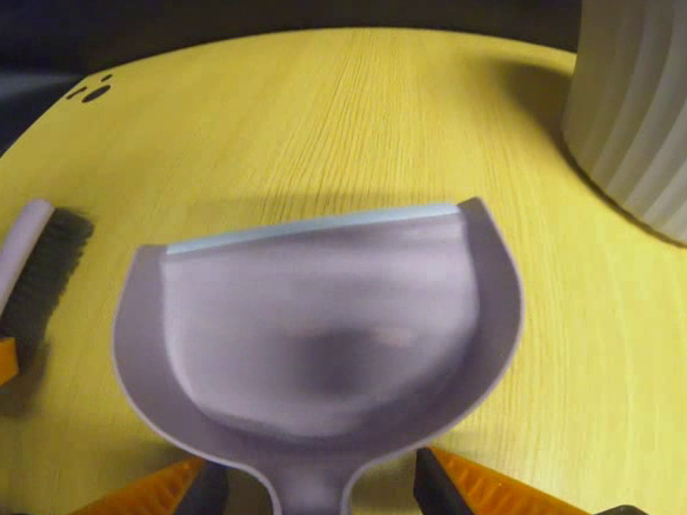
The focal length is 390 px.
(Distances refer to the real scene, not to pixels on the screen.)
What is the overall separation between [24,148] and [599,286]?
2.280 feet

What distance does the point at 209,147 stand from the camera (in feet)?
0.978

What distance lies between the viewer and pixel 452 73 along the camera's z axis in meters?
0.347

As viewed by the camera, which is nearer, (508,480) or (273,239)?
(508,480)

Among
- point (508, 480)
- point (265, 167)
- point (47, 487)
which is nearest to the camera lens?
point (508, 480)

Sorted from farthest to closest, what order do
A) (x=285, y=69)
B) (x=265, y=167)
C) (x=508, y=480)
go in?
(x=285, y=69), (x=265, y=167), (x=508, y=480)

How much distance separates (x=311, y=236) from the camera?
0.186 metres

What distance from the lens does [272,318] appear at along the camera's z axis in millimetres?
177

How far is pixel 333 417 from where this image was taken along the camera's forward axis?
14.9 cm

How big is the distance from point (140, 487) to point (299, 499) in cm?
5.5

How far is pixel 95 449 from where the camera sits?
149 mm

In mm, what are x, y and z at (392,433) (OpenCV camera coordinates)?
(21, 78, 133)

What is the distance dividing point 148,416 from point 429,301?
0.136 meters

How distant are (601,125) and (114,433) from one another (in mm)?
362

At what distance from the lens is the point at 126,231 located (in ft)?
0.816

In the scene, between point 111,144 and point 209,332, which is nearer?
point 209,332

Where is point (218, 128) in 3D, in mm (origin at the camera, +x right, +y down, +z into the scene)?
(-112, -138, 316)

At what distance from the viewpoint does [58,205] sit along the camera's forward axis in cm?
28.6

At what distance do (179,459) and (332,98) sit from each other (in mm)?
342

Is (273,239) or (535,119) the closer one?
(273,239)

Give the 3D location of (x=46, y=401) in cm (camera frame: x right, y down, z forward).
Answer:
(-18.9, 9.8, 16.7)

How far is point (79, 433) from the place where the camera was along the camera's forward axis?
0.155 m

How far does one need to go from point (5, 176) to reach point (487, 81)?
2.019 ft
